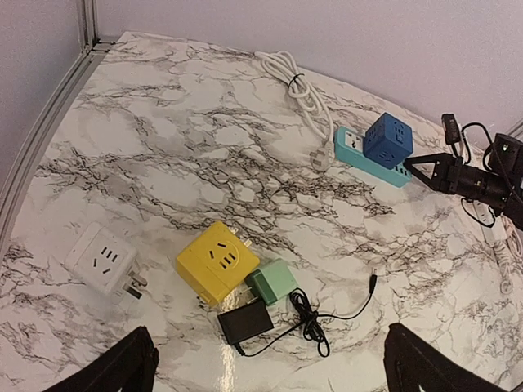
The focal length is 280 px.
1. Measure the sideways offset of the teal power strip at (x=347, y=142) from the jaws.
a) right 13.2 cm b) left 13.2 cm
a
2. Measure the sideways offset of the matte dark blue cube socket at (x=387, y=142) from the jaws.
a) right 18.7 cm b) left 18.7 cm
a
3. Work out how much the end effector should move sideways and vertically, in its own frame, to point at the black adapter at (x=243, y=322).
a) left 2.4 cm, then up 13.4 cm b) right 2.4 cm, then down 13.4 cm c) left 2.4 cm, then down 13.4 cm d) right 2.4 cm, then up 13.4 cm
c
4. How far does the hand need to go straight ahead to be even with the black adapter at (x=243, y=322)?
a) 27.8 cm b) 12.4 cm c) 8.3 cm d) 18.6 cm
b
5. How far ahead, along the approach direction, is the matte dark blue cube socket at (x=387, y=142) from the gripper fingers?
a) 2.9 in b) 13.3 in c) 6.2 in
b
